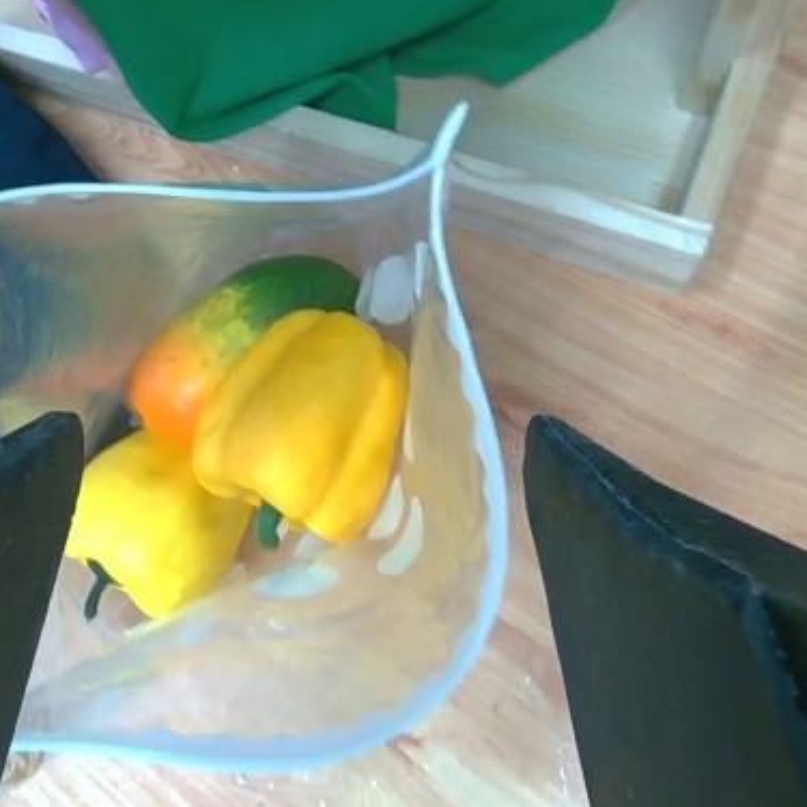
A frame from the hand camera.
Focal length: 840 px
| the yellow bell pepper @ (x=302, y=425) width estimate | 71 millimeters |
| larger camera distance the yellow bell pepper @ (x=302, y=425) or the bag @ (x=29, y=295) | The yellow bell pepper |
